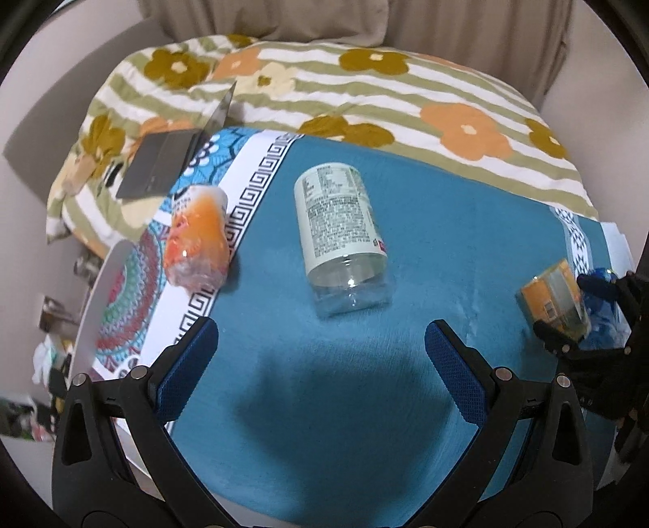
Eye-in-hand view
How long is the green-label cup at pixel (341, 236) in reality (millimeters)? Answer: About 123mm.
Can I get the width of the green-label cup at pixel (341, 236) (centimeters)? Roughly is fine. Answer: About 6cm.
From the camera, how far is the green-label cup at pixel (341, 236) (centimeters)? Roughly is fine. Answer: About 17cm.
